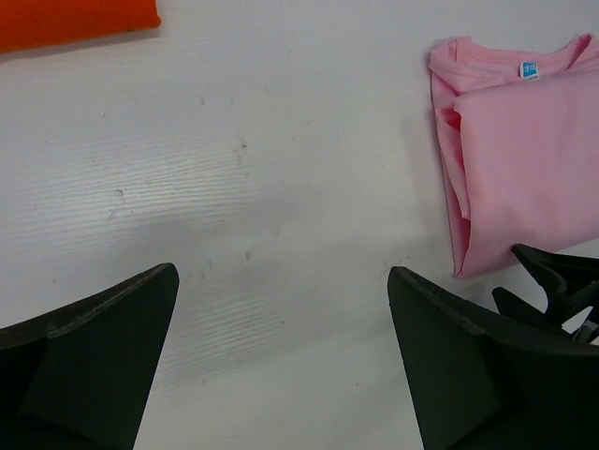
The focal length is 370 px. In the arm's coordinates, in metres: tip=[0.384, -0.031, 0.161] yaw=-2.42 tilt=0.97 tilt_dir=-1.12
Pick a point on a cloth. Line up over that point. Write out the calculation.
Cloth: at (32, 23)
Spot straight below the gripper: (222, 258)
Gap right in the image: about -0.120 m
Gap up in the image: about 0.142 m
Image right, in the arm's axes = (cos(yaw), sin(yaw)) = (cos(-2.42), sin(-2.42)) = (-0.751, -0.661)
Image up, in the arm's axes = (-sin(yaw), cos(yaw)) = (0.661, -0.751)
Move = gap right * image right + gap up * image up = -0.120 * (-0.751, -0.661) + 0.142 * (0.661, -0.751) = (0.184, -0.027) m
Target = tip + move = (0.384, -0.031) + (0.184, -0.027) = (0.568, -0.058) m
Distance to move = sqrt(0.184^2 + (-0.027)^2) = 0.186 m
Lined up before moving (within 0.02 m)? 0.186 >= 0.02, so no
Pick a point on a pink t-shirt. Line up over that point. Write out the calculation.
Pink t-shirt: at (518, 140)
Spot straight below the gripper: (222, 258)
Gap right in the image: about 0.261 m
Gap up in the image: about 0.106 m
Image right, in the arm's axes = (cos(yaw), sin(yaw)) = (cos(-2.42), sin(-2.42)) = (-0.751, -0.661)
Image up, in the arm's axes = (-sin(yaw), cos(yaw)) = (0.661, -0.751)
Move = gap right * image right + gap up * image up = 0.261 * (-0.751, -0.661) + 0.106 * (0.661, -0.751) = (-0.126, -0.252) m
Target = tip + move = (0.384, -0.031) + (-0.126, -0.252) = (0.258, -0.283) m
Distance to move = sqrt((-0.126)^2 + (-0.252)^2) = 0.282 m
Lined up before moving (within 0.02 m)? 0.282 >= 0.02, so no
